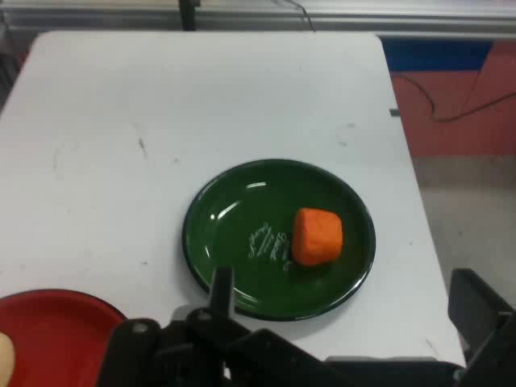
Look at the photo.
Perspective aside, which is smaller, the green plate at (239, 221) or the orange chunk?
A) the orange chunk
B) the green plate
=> A) the orange chunk
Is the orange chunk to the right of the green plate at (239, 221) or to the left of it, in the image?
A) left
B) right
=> B) right
